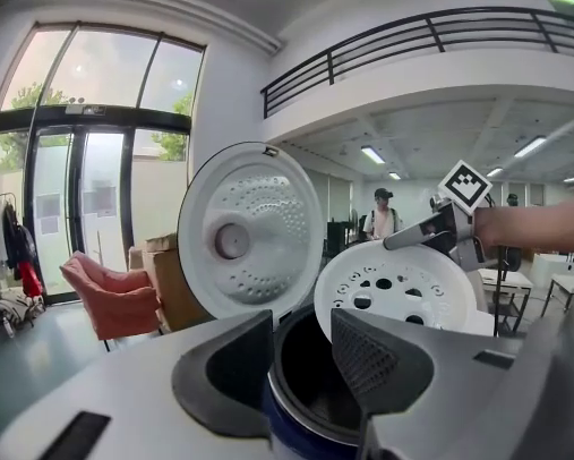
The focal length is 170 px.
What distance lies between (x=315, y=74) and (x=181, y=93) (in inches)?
90.00

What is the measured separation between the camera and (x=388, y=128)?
8.097ft

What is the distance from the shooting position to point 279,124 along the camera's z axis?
8.492 feet

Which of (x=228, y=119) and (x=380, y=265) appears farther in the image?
(x=228, y=119)

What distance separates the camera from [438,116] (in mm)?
1727

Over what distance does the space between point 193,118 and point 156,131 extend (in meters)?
0.63

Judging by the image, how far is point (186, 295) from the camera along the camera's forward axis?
1519 mm

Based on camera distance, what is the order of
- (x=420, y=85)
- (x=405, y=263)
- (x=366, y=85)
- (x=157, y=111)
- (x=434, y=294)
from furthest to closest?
(x=157, y=111), (x=366, y=85), (x=420, y=85), (x=405, y=263), (x=434, y=294)

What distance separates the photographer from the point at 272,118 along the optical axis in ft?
8.81

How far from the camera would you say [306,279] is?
0.31 m

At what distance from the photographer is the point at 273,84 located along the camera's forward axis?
2773 mm

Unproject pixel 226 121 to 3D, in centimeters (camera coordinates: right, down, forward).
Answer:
(-109.2, -191.3, 267.7)

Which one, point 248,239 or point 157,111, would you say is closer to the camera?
point 248,239

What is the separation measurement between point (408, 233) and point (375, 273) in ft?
0.29

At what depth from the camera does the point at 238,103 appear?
2743 mm

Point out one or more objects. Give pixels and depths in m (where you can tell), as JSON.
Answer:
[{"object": "raised tray", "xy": [402, 289], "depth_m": 0.237}, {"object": "dark inner pot", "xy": [317, 384]}]

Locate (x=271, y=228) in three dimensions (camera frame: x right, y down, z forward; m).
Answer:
(-0.025, -0.003, 0.266)

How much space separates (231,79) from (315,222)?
12.414 feet
